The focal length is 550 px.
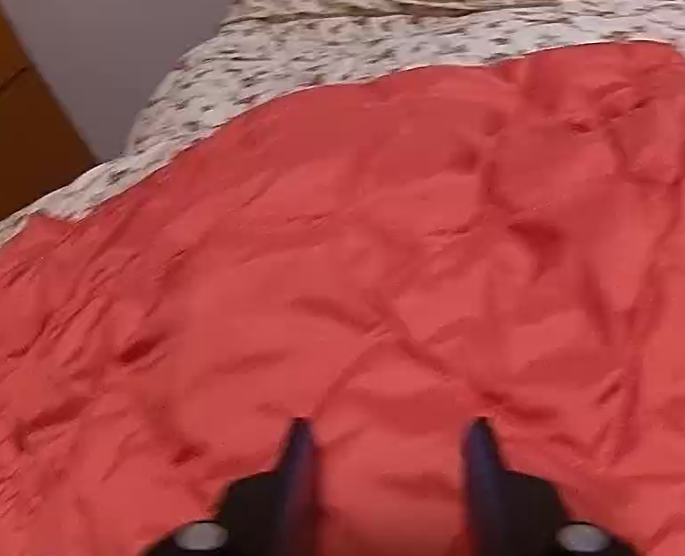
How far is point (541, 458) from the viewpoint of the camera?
121 millimetres

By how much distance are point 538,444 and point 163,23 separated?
170.6 cm

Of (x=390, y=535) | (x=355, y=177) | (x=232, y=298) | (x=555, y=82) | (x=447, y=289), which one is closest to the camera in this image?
(x=390, y=535)

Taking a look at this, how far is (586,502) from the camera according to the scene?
0.110 m

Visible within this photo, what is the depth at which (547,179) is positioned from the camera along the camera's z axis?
0.175 meters

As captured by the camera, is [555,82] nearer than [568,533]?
No

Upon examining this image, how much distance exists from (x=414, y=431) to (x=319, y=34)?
1010mm

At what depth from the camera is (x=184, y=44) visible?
153.9 cm

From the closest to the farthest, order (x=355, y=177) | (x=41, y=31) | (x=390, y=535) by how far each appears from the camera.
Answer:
(x=390, y=535) → (x=355, y=177) → (x=41, y=31)

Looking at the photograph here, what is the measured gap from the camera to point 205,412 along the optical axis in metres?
0.148

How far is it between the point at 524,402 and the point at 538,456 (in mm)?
16

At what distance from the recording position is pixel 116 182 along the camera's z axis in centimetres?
56.1

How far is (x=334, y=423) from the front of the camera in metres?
0.138

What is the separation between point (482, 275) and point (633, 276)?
0.044m

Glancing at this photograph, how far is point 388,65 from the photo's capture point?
2.105ft

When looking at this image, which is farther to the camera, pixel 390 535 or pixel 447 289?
pixel 447 289

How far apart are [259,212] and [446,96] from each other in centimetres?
10.6

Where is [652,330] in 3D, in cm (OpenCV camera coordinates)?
(8.4, 1.4, 13.4)

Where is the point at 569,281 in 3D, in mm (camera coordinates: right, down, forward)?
(63, 1, 146)

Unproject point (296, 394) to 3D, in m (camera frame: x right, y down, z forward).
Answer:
(-0.012, 0.031, 0.147)

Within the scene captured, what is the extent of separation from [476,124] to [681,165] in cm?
8.4

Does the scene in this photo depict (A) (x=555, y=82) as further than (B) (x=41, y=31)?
No

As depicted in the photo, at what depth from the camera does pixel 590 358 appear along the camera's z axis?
13.5 cm
